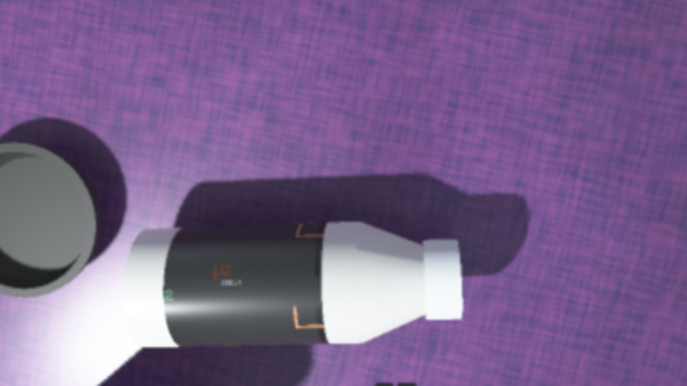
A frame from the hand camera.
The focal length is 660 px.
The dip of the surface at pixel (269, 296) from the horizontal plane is 6 degrees.
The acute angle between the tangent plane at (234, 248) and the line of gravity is 38 degrees.
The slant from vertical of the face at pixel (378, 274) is 58 degrees.
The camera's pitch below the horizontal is 79 degrees.
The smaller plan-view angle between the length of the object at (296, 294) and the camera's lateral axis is 3 degrees.
